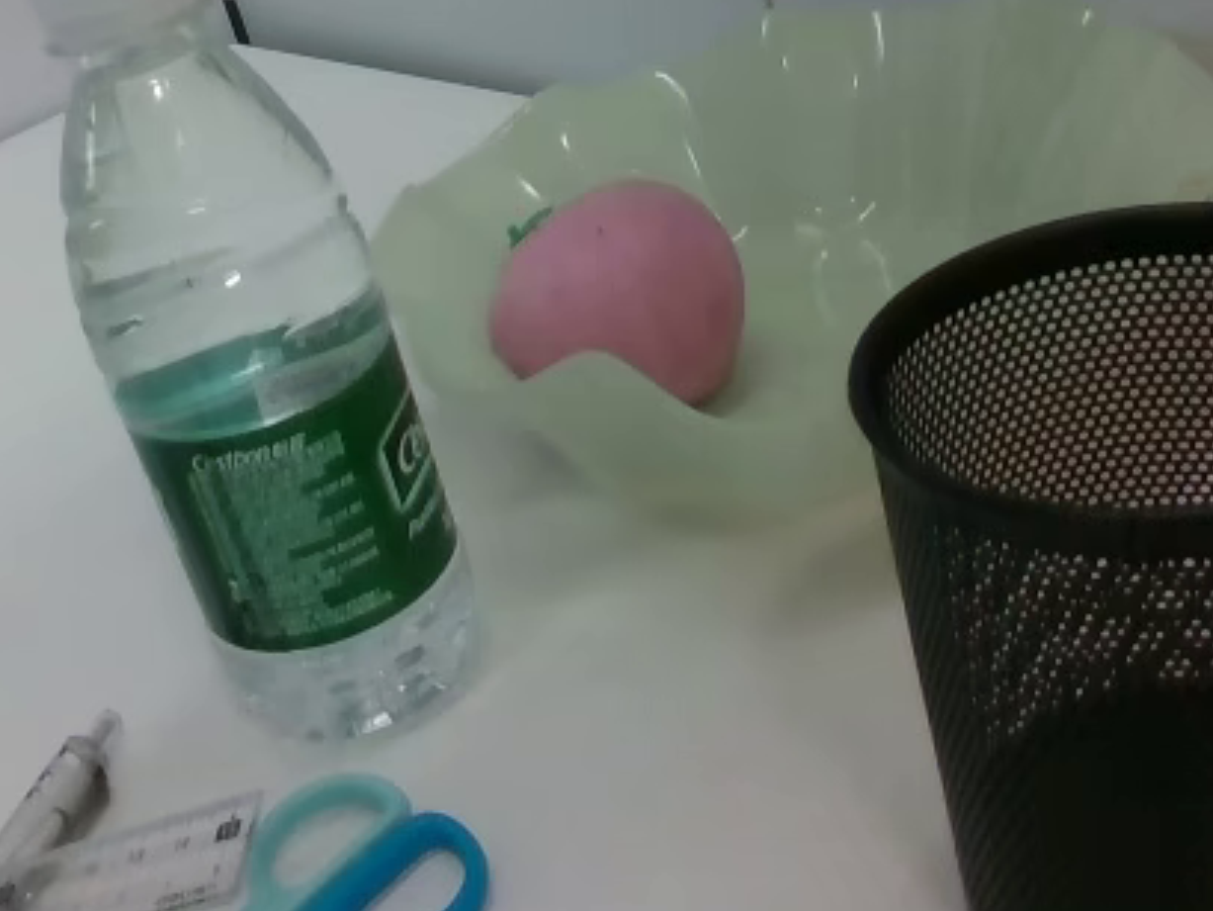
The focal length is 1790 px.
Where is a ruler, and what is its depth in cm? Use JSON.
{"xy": [108, 876], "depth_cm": 37.1}
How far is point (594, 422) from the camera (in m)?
0.395
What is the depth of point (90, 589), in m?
0.474
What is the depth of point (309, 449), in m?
0.355
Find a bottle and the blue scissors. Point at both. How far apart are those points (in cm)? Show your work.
Bottle: at (247, 354), depth ~ 34.8 cm
Blue scissors: at (336, 900), depth ~ 34.1 cm
Gap in the image plane ~ 10.4 cm
Depth gap = 34.8 - 34.1 = 0.7 cm
Distance = sqrt(gap in the image plane**2 + depth gap**2) = sqrt(10.4**2 + 0.7**2) = 10.4 cm
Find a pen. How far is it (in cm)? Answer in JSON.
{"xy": [40, 811], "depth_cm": 38.1}
